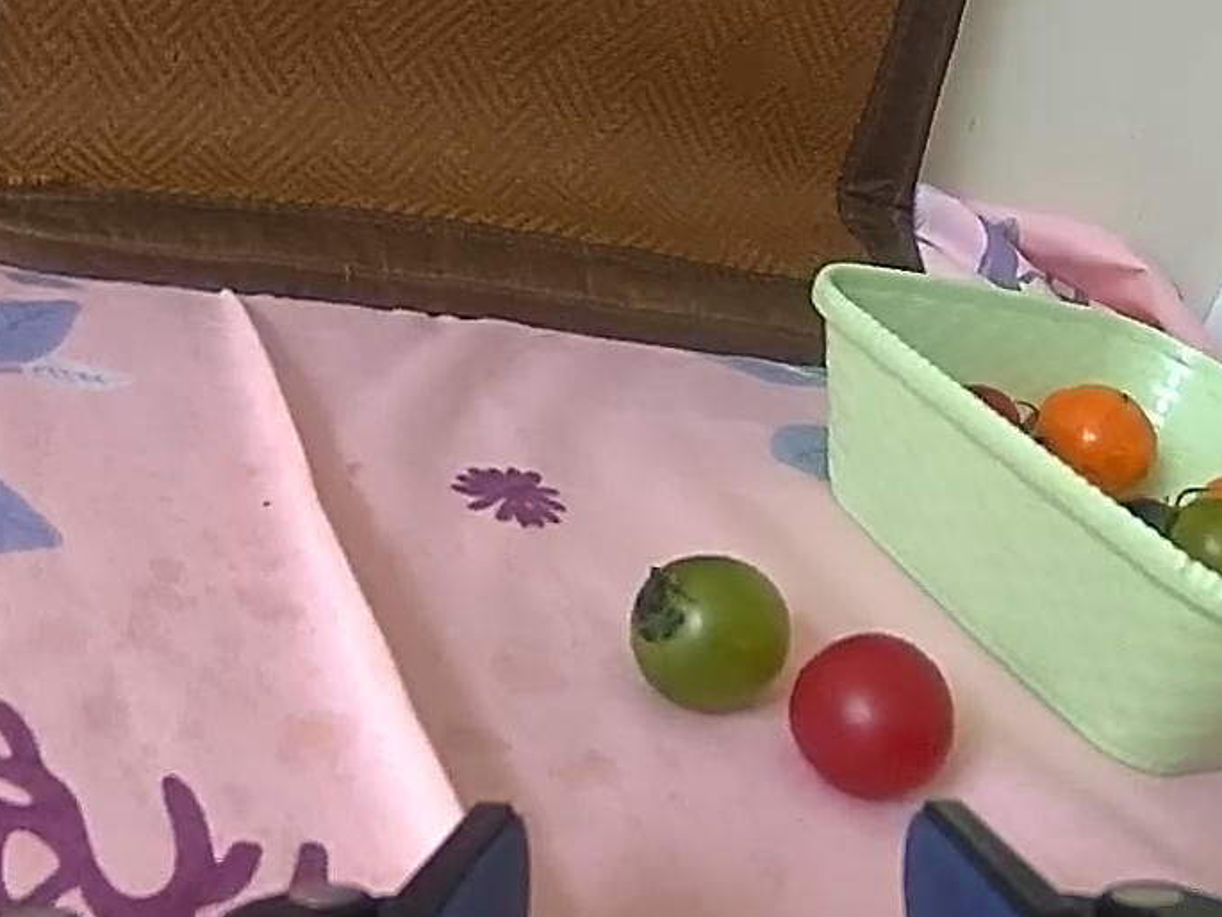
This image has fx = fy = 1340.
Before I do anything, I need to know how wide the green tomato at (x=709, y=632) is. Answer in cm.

2.9 centimeters

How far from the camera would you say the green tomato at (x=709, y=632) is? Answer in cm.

23.4 centimeters

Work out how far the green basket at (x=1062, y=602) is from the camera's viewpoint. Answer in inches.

11.0 inches

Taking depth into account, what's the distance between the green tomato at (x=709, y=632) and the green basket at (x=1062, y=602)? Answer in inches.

3.4 inches

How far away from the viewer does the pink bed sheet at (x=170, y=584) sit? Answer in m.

0.221 meters

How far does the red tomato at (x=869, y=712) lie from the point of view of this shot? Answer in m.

0.229 meters

